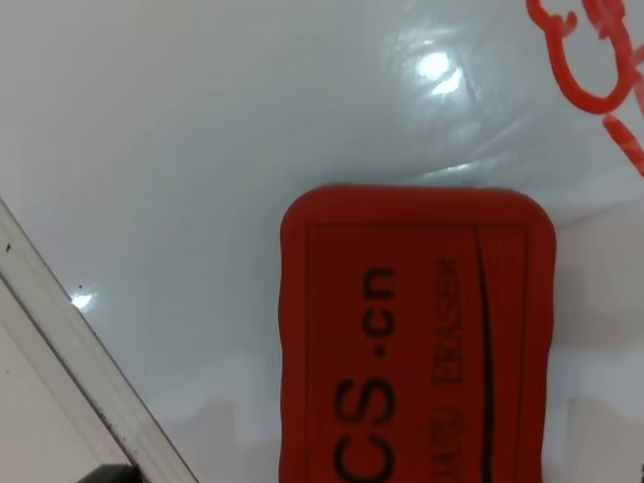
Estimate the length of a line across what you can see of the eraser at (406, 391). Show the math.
Actual span ≈ 5.6 cm
Endpoints: (281, 391), (544, 392)
Apparent span = √((544 − 281)² + (392 − 391)²) = 263 px
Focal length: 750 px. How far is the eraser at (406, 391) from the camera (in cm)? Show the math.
Depth = focal length × actual span / apparent span = 750 × 5.6 / 263 = 16.0 cm
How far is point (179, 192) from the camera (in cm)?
17.8
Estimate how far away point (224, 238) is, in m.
0.179
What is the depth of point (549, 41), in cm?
16.6
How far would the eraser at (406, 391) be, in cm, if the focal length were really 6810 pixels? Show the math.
Depth = focal length × actual span / apparent span = 6810 × 5.6 / 263 = 145.0 cm
